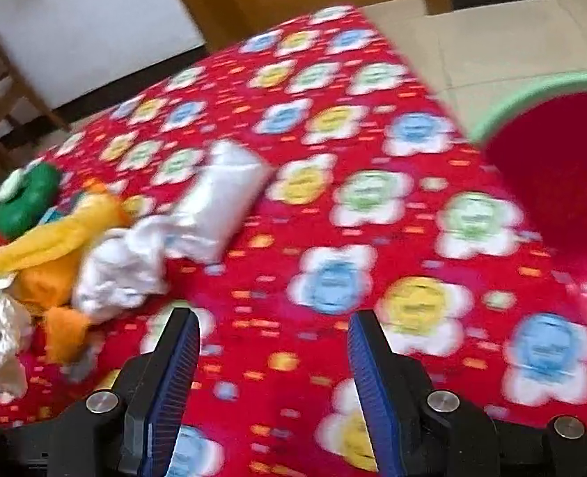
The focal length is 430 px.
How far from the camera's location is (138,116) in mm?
399

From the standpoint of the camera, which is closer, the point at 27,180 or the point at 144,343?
the point at 144,343

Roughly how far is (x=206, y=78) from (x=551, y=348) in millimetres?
373

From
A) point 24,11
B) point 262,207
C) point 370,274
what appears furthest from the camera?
point 24,11

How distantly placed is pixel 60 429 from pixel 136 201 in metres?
0.26

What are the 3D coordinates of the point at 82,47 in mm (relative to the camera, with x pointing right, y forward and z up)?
(-970, 1667, 867)

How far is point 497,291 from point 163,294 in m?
0.17

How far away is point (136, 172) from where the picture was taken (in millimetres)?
336

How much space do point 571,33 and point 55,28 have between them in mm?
2082

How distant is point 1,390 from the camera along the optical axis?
174 mm

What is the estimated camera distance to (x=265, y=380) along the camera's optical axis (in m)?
0.18

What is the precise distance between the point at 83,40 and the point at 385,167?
75.70 inches

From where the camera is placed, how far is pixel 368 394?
9.5cm

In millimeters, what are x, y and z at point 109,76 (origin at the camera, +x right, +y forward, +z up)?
(-873, 1808, 759)

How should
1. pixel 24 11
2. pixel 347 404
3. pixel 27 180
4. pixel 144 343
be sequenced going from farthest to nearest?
pixel 24 11
pixel 27 180
pixel 144 343
pixel 347 404

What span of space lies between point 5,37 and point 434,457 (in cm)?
236.0

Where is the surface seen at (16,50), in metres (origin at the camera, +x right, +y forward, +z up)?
(-1.392, 1.680, 0.924)

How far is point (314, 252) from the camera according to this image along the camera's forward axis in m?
0.21

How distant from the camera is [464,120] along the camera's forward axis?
3.328 feet

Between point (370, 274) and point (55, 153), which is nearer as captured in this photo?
point (370, 274)

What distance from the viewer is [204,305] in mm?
223

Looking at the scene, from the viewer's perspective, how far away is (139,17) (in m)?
1.53

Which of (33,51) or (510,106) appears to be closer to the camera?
(510,106)
